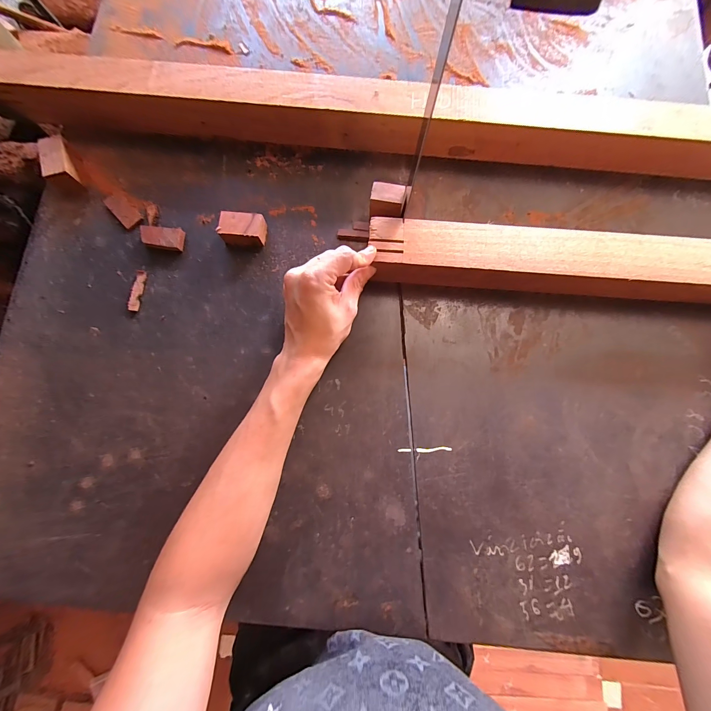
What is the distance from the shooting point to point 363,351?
353 mm

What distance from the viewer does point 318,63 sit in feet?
1.398

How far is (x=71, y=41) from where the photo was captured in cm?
48.0

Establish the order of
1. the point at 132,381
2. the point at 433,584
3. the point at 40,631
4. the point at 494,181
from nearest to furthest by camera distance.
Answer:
the point at 433,584, the point at 132,381, the point at 494,181, the point at 40,631

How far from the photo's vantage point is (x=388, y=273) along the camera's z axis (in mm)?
331

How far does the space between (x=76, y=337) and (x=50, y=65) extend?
31.9 cm

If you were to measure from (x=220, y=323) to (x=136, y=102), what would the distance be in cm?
28.7

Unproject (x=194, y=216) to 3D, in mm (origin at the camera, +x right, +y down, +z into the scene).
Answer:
(-204, -176, 384)

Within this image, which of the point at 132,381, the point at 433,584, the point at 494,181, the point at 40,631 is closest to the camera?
the point at 433,584

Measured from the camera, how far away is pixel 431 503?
0.323 m

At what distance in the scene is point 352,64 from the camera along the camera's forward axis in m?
0.425

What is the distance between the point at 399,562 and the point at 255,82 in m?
0.562

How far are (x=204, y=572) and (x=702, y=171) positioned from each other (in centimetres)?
70.0

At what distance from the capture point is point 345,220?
38.3 cm

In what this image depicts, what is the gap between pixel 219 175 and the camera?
1.290ft

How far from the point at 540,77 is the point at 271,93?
0.371 m

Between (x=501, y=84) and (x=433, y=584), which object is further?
(x=501, y=84)

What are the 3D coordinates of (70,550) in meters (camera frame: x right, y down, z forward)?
(-0.292, 0.199, 0.311)

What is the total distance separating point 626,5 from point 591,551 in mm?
745

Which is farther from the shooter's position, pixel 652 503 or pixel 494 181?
pixel 494 181

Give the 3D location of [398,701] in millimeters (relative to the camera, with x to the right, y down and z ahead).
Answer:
(30, 238, 209)

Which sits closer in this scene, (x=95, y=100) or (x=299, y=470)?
(x=299, y=470)

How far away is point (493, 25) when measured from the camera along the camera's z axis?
1.424 ft
